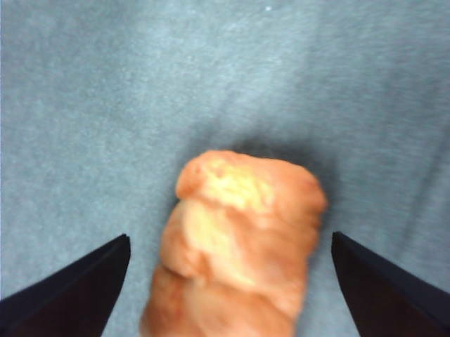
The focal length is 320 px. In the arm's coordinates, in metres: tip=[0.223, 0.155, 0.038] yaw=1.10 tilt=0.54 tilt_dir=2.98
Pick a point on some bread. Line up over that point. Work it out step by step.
Bread: pixel (239, 246)
Where the gripper would land: (233, 243)
Offset right in the image: about 0.005 m
Offset up in the image: about 0.001 m
Image right, in the arm's axes = (cos(yaw), sin(yaw)) = (cos(1.10), sin(1.10)) = (0.454, 0.891)
Image up, in the arm's axes = (-sin(yaw), cos(yaw)) = (-0.891, 0.454)
Move = offset right * image right + offset up * image up = 0.005 * (0.454, 0.891) + 0.001 * (-0.891, 0.454) = (0.001, 0.005) m
New position = tip + move = (0.223, 0.155) + (0.001, 0.005) = (0.224, 0.160) m
Length of the move = sqrt(0.001^2 + 0.005^2) = 0.005 m
Lined up already (within 0.02 m)? 0.005 < 0.02, so yes
